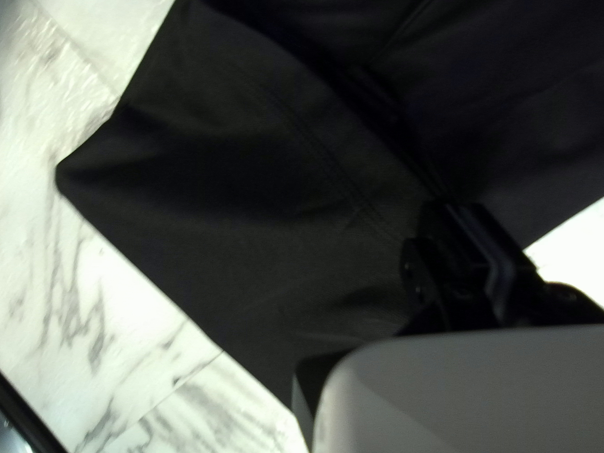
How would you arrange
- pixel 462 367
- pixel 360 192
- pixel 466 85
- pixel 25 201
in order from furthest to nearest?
pixel 25 201 > pixel 360 192 > pixel 466 85 > pixel 462 367

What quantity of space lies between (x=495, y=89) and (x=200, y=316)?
0.209m

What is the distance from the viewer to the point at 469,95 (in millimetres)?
201

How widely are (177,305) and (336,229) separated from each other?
0.133 meters

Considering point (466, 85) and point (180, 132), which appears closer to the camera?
point (466, 85)

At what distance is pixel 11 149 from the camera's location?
1.047 ft

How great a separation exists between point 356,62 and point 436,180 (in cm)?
6.5

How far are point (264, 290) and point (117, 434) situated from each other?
22.8cm

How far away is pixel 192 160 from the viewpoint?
25.6 cm

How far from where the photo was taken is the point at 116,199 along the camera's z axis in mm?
278

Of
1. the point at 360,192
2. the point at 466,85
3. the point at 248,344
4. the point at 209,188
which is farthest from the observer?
the point at 248,344

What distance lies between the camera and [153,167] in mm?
266

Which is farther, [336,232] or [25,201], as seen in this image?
[25,201]

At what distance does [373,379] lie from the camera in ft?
0.252

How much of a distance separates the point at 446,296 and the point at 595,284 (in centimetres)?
13.6

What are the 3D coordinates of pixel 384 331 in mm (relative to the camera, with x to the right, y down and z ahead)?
(43, 55, 243)

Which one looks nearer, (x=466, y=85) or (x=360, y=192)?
(x=466, y=85)

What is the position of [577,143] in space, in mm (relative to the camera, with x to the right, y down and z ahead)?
(107, -32, 190)

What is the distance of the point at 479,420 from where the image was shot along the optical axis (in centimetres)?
7.0

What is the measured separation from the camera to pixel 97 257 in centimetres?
32.1

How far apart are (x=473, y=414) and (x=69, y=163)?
11.63 inches

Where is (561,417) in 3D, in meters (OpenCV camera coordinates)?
(0.038, 0.028, 0.071)

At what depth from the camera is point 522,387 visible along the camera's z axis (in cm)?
7.5
